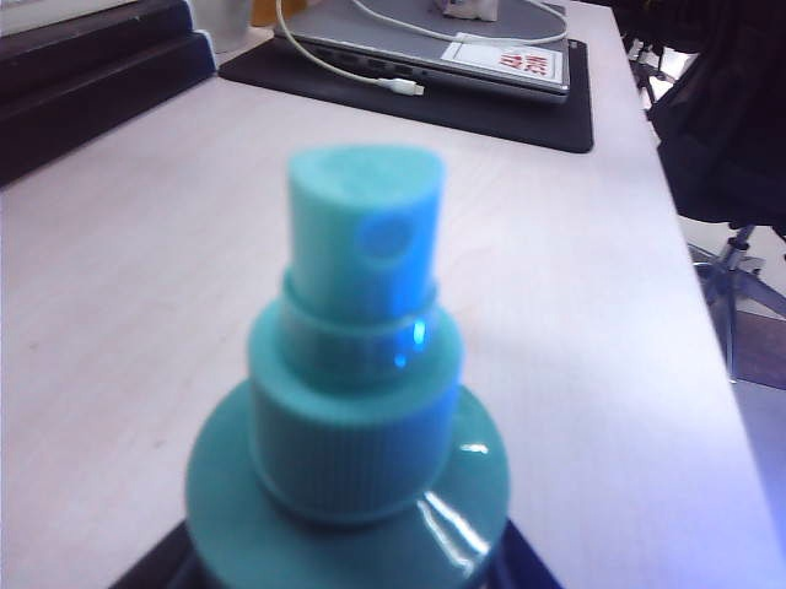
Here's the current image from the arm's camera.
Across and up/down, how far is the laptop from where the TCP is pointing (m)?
Left 0.039 m, then up 0.048 m.
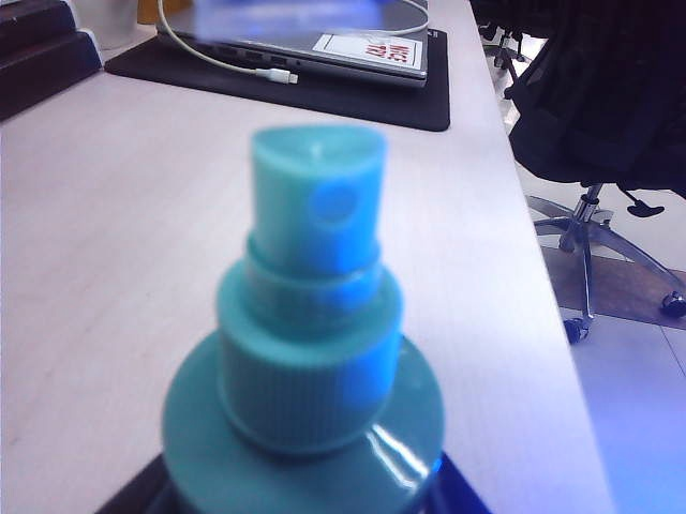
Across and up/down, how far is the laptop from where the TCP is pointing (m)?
Right 0.034 m, then up 0.030 m.
